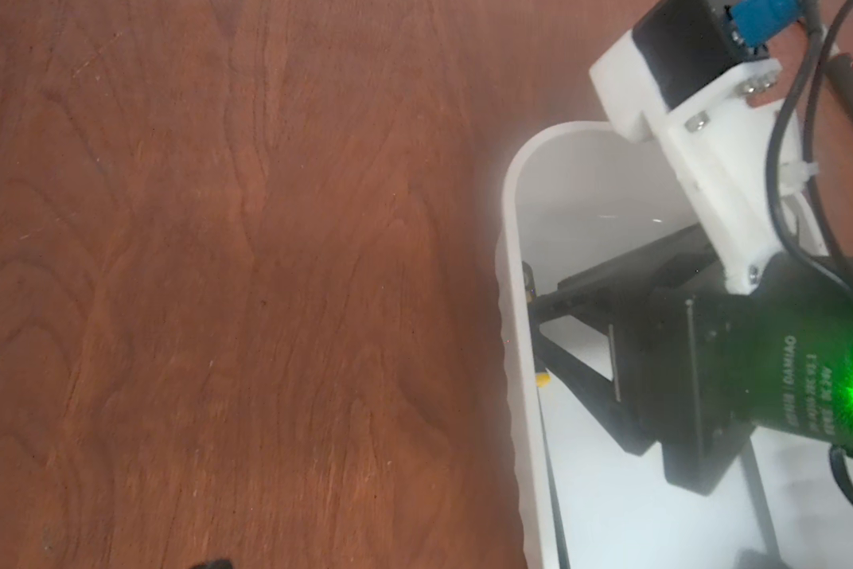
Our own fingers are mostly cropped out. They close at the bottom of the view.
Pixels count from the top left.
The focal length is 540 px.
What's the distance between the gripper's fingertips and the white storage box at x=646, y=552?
19.4 centimetres
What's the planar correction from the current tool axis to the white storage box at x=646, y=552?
right: 7.3 centimetres, then down: 14.3 centimetres
